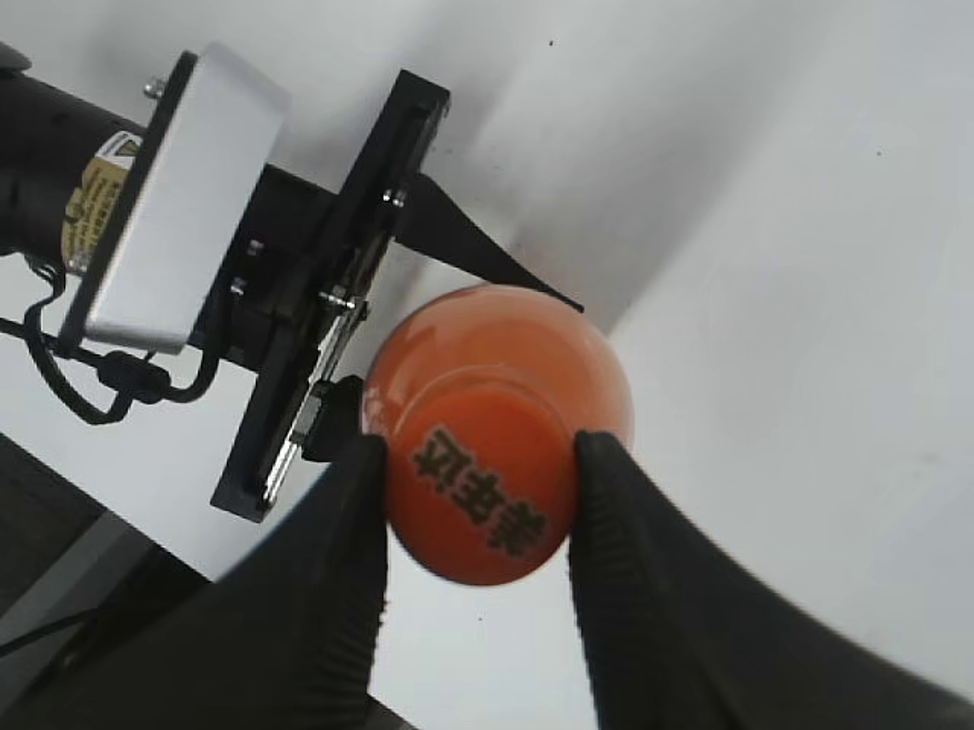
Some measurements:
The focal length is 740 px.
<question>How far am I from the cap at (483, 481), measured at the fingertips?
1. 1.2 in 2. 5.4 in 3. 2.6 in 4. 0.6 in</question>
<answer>4</answer>
